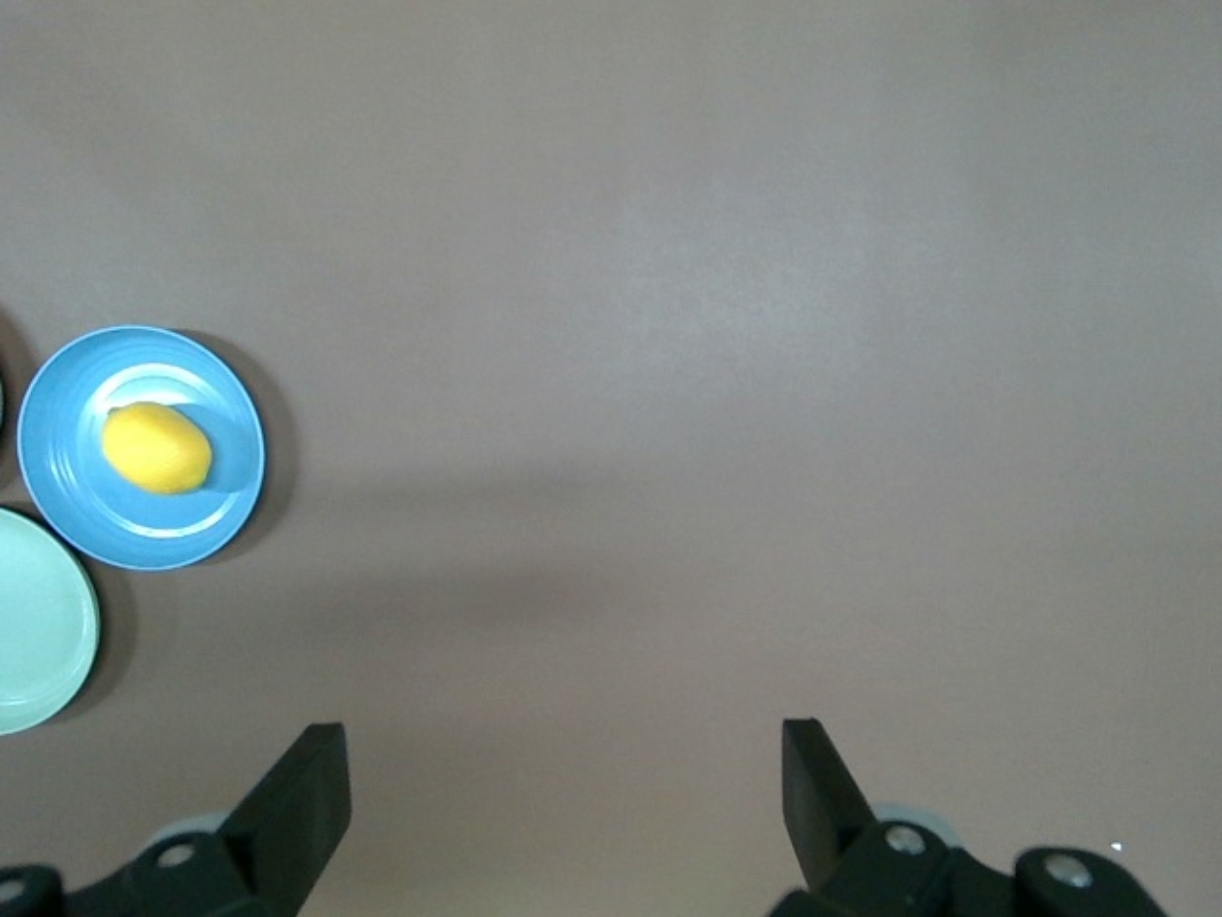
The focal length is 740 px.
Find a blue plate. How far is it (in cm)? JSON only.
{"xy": [79, 507], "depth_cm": 59.5}
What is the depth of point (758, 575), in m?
0.619
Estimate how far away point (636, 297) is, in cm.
59.0
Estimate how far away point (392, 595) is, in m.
0.624
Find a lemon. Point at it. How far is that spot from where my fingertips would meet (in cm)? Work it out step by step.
Where the fingertips would meet: pixel (567, 730), depth ≈ 16.4 cm
Lemon: pixel (155, 446), depth ≈ 54.6 cm
Ahead = object depth - fingertip depth = 54.6 - 16.4 = 38.2 cm
Right of the fingertips ≈ -33.2 cm
Down from the fingertips ≈ -7.1 cm
Straight-line distance = √(ahead² + right² + down²) = √(38.2² + (-33.2)² + (-7.1)²) = 51.1 cm
